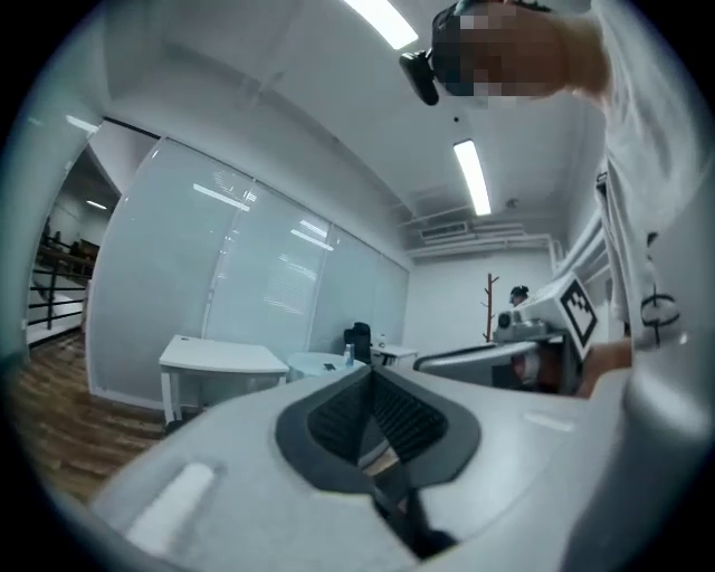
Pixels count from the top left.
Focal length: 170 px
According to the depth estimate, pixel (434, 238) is 3.2m from the camera.
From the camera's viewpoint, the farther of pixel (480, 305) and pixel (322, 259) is pixel (480, 305).
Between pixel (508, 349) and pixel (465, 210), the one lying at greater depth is pixel (465, 210).
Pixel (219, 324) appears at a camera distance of 1.4m.
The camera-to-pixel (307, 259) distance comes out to 2.1m.
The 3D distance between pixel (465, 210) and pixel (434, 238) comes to 0.9m.
